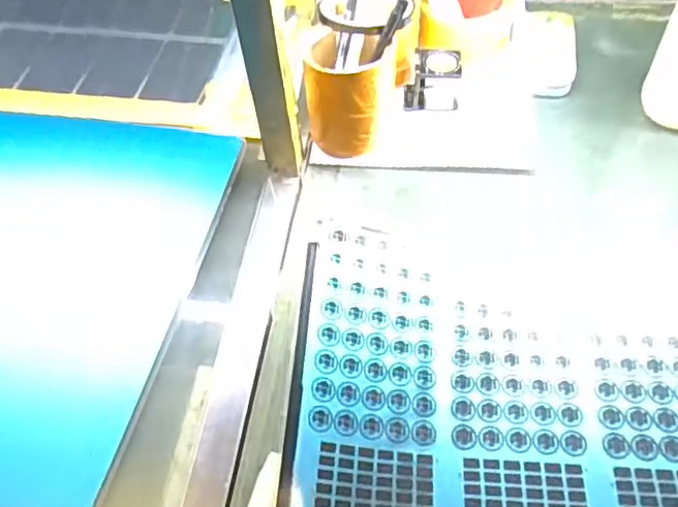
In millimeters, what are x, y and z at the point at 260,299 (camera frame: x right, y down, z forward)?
(-64, 38, 515)

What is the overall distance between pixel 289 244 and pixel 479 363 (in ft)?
0.623

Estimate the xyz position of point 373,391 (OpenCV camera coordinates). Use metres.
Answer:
(0.025, 0.098, 0.449)

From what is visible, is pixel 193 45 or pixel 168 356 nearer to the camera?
pixel 168 356

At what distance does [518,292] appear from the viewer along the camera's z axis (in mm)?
506

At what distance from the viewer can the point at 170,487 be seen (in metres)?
0.435

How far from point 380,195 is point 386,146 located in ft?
0.204

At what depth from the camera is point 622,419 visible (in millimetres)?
442

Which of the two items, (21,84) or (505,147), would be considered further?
(21,84)

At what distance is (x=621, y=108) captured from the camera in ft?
2.064

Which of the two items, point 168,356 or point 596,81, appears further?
point 596,81

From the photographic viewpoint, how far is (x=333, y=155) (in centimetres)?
60.0

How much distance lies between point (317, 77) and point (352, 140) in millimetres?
67

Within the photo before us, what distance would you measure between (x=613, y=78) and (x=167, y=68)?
463 millimetres

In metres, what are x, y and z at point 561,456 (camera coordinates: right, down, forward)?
(0.151, 0.138, 0.429)

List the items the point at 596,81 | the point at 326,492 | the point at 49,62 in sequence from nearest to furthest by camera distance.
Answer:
the point at 326,492 → the point at 596,81 → the point at 49,62

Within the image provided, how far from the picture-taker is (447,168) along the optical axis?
1.973 feet

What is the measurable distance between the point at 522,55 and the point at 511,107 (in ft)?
0.217

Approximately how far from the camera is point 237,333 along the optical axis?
498 mm

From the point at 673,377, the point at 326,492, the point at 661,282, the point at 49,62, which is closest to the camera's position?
the point at 326,492

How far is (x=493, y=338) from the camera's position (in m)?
0.484

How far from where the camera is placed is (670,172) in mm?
589

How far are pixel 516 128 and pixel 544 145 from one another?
32 mm
